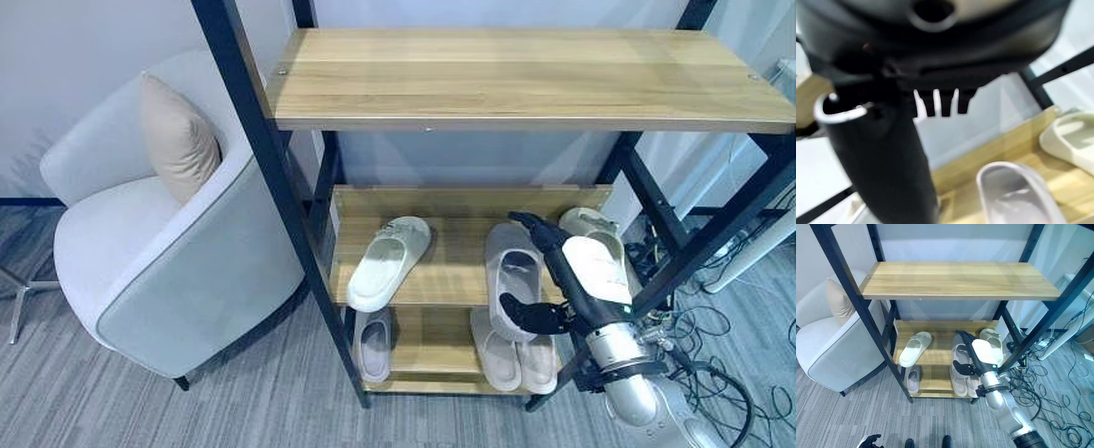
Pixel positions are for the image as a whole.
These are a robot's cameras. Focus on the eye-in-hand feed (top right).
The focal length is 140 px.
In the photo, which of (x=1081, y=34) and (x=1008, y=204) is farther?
(x=1081, y=34)

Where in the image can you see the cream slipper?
(1070, 137)

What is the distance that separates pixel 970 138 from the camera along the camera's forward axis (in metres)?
0.426

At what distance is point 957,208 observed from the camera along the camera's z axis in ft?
1.045

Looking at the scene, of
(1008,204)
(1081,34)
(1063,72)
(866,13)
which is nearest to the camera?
(866,13)

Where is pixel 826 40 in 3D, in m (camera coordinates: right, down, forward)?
(-0.037, -0.024, 0.043)

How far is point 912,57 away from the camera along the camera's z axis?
0.049 meters

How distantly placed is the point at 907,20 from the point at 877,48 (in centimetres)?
1.4

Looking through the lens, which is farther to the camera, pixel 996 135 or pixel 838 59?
pixel 996 135

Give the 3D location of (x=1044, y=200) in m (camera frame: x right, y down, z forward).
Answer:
(0.133, 0.108, 0.182)

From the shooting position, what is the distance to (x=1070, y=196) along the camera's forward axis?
194 millimetres

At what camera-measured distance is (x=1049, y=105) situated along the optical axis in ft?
1.169

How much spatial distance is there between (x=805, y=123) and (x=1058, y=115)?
574mm

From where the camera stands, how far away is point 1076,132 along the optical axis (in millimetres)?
239

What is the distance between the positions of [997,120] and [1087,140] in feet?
0.662

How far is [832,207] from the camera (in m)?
0.294

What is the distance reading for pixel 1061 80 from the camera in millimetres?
371

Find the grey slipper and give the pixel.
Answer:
(1015, 195)

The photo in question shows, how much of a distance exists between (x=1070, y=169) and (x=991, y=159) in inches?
6.46
